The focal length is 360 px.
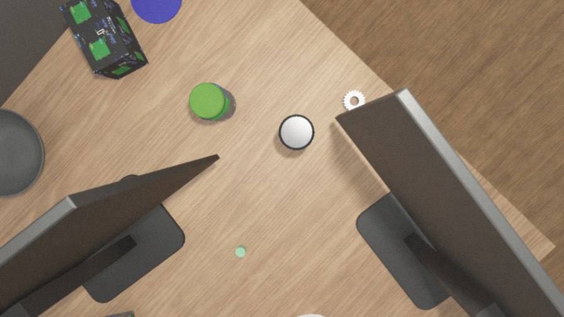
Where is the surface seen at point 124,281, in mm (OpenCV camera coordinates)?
(-296, 232, 686)

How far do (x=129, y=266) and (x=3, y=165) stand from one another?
0.305 m

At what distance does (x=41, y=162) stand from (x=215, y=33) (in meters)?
0.399

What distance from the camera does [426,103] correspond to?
1.414 m

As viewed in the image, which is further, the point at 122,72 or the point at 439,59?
the point at 439,59

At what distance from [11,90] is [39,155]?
0.314 meters

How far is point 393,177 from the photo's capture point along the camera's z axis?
43.7cm

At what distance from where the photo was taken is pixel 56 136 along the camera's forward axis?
26.80 inches

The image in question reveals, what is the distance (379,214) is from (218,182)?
0.987 feet

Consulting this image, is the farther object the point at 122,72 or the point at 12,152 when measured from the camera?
the point at 12,152

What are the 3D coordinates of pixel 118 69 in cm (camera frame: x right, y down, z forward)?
(-28.0, -15.2, 62.2)

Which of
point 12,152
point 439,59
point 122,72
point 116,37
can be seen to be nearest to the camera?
point 116,37

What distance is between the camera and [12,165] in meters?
0.684

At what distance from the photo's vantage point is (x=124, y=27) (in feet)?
2.052

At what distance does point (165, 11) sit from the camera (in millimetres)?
651

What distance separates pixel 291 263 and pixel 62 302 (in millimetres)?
453

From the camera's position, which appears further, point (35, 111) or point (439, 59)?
point (439, 59)

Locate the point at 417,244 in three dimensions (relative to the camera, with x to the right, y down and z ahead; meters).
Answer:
(0.226, 0.143, 0.605)

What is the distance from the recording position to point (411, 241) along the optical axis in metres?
0.628

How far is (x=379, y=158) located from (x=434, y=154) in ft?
0.705

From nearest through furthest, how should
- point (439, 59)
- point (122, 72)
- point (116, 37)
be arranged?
point (116, 37) < point (122, 72) < point (439, 59)

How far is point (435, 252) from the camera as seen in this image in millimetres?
546

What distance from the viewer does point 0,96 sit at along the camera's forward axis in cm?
85.5
